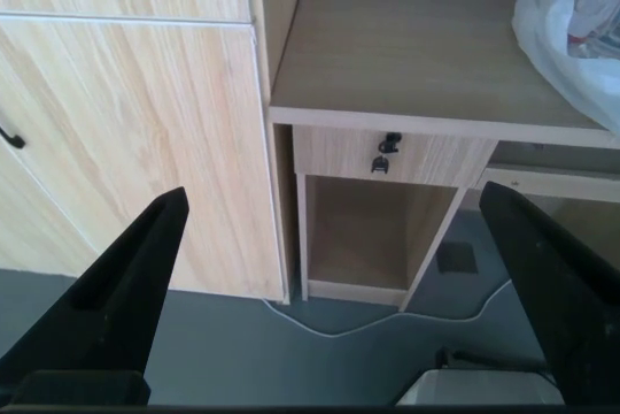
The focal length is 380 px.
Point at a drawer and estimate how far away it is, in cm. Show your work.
Position in the image: (436, 160)
Endpoints: (294, 150), (486, 163)
Apparent span = sqrt((486 - 294)^2 + (163 - 150)^2) = 192 px
Actual span ≈ 29.6 cm
Depth = focal length * actual span / apparent span = 380 * 29.6 / 192 = 58.6 cm
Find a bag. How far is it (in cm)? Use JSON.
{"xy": [612, 87], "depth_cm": 44.8}
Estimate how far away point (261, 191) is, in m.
0.657
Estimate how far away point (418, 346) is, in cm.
102.4
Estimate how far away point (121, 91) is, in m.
0.514
